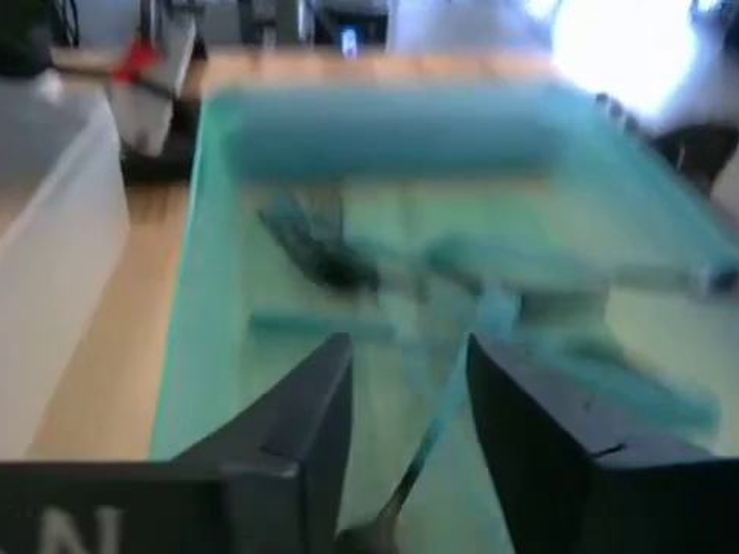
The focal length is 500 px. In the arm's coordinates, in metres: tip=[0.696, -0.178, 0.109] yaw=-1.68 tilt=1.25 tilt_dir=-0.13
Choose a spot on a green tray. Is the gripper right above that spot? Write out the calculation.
Green tray: at (494, 163)
Going straight down, the gripper lands at: (390, 522)
Gap right in the image: about 0.061 m
Gap up in the image: about 0.192 m
Image right, in the arm's axes = (cos(yaw), sin(yaw)) = (cos(-1.68), sin(-1.68)) = (-0.109, -0.994)
Image up, in the arm's axes = (-sin(yaw), cos(yaw)) = (0.994, -0.109)
Move = gap right * image right + gap up * image up = 0.061 * (-0.109, -0.994) + 0.192 * (0.994, -0.109) = (0.184, -0.082) m
Target = tip + move = (0.696, -0.178) + (0.184, -0.082) = (0.880, -0.260) m
Length of the move = sqrt(0.184^2 + (-0.082)^2) = 0.201 m
Lined up (within 0.02 m)? 0.201 >= 0.02, so no
